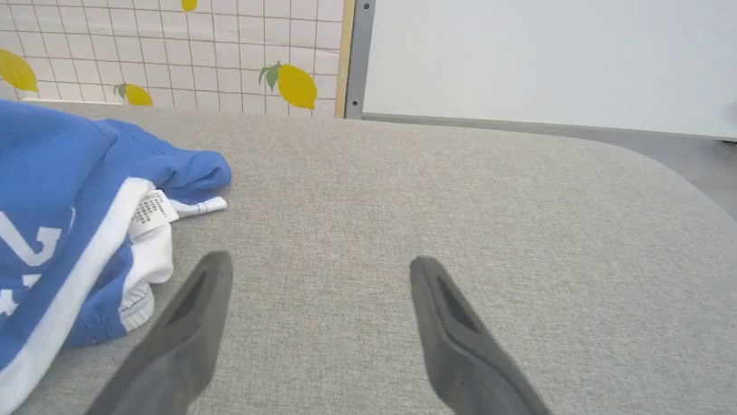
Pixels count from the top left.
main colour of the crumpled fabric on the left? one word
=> blue
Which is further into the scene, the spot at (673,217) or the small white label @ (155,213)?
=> spot at (673,217)
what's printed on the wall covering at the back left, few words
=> grid lines with yellow lemons
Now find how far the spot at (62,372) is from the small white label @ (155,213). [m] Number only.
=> 0.088
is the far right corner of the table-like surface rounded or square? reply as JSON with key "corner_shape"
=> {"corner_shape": "rounded"}
